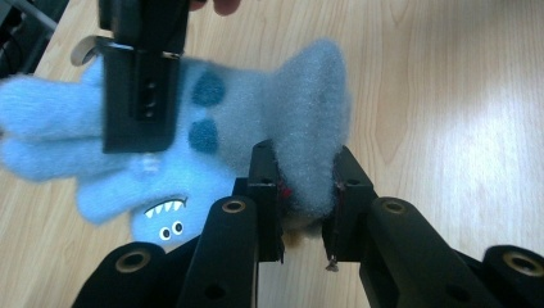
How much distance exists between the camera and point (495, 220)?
17.5cm

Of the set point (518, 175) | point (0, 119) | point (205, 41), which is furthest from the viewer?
point (205, 41)

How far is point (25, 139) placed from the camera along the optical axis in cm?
9.3

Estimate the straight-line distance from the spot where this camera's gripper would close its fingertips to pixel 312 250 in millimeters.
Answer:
111

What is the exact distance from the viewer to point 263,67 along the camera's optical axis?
27.1 centimetres

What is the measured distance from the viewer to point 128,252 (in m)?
0.06

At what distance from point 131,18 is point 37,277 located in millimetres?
317

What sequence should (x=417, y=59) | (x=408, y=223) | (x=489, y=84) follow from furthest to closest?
(x=417, y=59)
(x=489, y=84)
(x=408, y=223)

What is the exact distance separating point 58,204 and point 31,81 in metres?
0.27

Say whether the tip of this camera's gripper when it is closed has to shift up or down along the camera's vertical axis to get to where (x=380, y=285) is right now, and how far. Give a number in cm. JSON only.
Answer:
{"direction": "down", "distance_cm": 2.5}

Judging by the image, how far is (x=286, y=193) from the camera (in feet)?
0.27

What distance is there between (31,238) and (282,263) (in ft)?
0.91

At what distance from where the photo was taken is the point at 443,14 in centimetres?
23.2

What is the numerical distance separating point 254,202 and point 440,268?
43 millimetres

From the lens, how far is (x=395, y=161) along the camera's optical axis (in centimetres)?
20.5

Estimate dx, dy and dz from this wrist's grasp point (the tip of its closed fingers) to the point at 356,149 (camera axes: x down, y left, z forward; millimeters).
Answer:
(-11, -56, 103)

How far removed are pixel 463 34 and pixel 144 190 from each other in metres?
0.26

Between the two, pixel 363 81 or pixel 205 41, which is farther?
pixel 205 41

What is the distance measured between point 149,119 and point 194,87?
0.077ft

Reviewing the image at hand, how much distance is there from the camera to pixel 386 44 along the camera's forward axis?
239 millimetres

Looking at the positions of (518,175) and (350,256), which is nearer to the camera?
(350,256)

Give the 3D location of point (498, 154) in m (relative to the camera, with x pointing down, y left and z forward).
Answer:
(0.000, -0.153, 0.186)

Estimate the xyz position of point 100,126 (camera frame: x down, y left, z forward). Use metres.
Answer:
(-0.010, 0.063, 0.101)

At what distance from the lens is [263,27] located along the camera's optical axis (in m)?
0.29

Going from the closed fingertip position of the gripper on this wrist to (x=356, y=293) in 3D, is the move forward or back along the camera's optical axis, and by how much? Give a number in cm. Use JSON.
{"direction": "forward", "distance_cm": 7.1}

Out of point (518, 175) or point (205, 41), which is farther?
point (205, 41)

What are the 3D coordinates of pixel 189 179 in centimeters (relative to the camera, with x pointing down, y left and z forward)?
(1.0, 3.4, 11.5)
